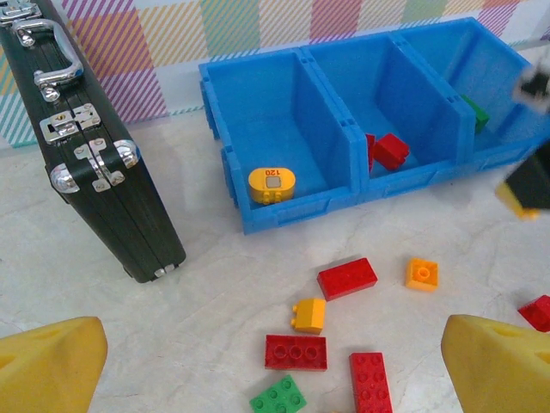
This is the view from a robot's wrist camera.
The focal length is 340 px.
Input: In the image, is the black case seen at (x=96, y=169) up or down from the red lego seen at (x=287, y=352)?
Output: up
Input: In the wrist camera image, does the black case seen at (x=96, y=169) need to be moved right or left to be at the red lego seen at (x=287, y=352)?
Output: right
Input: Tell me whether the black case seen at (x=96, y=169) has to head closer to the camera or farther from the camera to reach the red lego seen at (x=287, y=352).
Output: farther
